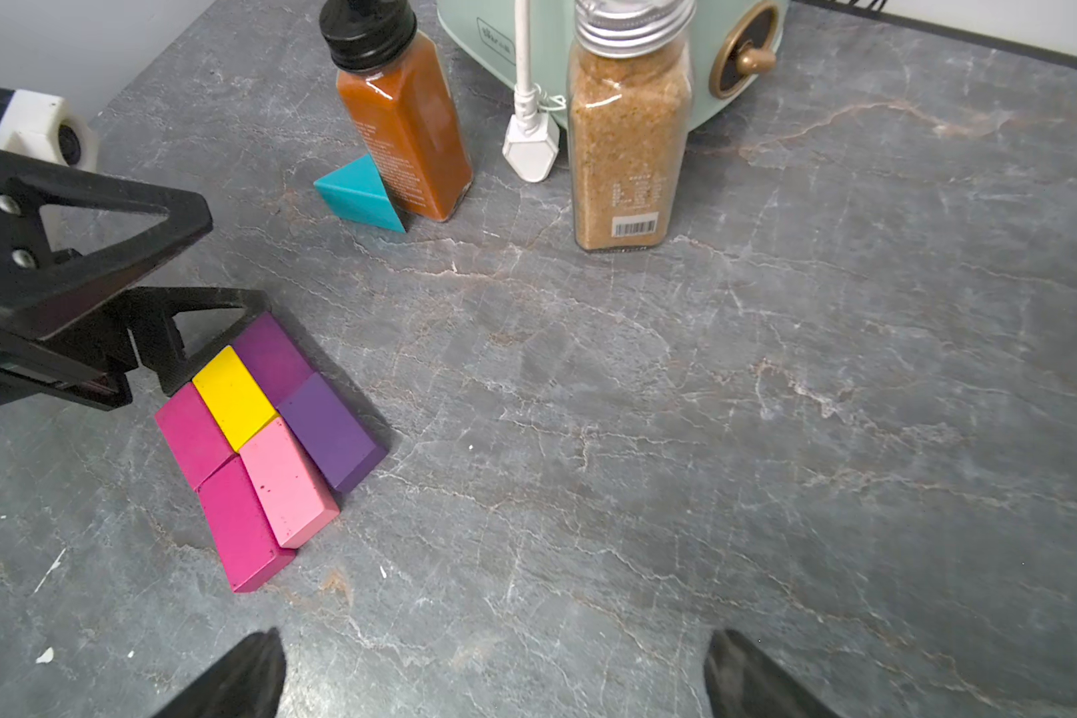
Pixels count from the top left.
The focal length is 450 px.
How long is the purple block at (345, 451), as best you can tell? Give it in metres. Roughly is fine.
About 0.06 m
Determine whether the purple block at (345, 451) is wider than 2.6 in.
No
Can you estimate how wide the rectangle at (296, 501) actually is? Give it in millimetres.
About 33 mm
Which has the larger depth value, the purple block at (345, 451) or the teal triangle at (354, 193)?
The teal triangle
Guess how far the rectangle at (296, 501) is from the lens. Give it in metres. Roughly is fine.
About 0.23 m
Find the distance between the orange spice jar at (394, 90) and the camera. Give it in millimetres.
About 211 mm
